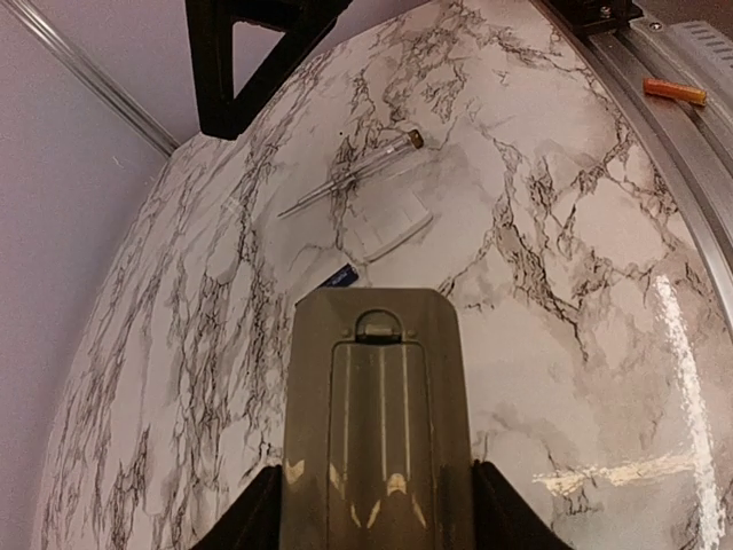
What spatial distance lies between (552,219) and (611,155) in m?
0.057

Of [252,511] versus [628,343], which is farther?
[628,343]

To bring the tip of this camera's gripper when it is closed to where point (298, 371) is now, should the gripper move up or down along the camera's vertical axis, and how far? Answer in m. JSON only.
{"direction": "up", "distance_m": 0.030}

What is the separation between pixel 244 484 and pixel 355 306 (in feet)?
0.519

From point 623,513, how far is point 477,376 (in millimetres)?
87

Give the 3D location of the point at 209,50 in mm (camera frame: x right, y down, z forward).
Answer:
(-60, -84, 115)

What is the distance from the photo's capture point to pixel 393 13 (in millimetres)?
489

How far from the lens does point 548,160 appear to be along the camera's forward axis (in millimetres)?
204

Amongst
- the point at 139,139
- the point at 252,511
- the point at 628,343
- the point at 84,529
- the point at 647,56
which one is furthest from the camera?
the point at 139,139

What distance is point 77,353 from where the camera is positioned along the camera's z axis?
463 millimetres

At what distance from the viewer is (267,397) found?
222mm

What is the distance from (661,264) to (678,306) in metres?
0.022

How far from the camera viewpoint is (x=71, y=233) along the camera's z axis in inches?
20.82

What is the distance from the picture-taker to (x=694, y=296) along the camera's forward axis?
12.5 cm

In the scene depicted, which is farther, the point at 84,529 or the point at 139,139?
the point at 139,139

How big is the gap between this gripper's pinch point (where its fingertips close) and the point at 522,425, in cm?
7.7

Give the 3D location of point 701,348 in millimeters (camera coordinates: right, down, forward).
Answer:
(131, 26, 115)

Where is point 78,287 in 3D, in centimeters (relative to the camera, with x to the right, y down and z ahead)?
(-49.9, 0.7, 52.5)

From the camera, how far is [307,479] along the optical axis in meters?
0.082

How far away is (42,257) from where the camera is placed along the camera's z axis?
0.475m

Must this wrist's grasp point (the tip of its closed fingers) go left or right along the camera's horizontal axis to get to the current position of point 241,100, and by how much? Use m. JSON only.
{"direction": "left", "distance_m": 0.051}

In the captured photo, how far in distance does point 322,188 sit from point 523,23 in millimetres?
257

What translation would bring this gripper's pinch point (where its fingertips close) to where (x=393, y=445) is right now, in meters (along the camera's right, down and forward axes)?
(0.004, -0.016, -0.009)

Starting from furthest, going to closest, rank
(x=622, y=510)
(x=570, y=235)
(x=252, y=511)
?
(x=570, y=235), (x=622, y=510), (x=252, y=511)

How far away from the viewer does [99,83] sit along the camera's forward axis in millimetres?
577

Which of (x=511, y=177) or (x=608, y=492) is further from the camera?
(x=511, y=177)

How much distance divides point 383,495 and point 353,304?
5.1 cm
